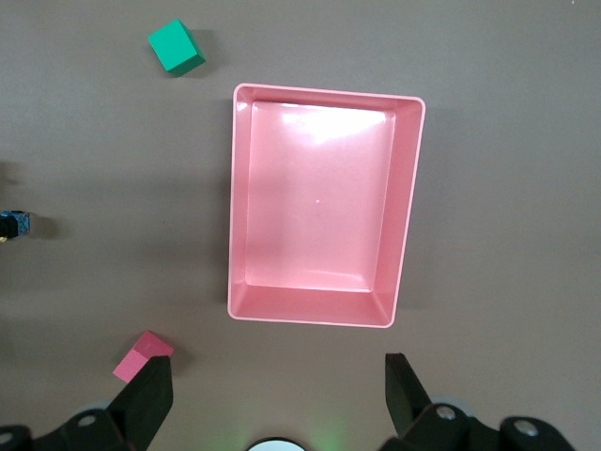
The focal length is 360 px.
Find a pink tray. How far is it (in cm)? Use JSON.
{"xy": [324, 162], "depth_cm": 56.7}
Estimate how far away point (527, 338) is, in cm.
64.7
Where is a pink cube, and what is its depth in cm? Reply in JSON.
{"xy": [148, 347], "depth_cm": 61.2}
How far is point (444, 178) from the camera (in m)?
0.57
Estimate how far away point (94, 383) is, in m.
0.66
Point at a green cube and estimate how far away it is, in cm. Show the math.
Pixel: (178, 52)
Edge pixels: (160, 58), (194, 38)
Apparent span = sqrt((194 - 160)**2 + (58 - 38)**2) = 39 px
Physical span ~ 5.3 cm
Distance = focal length * physical span / apparent span = 360 * 5.3 / 39 = 48.9 cm
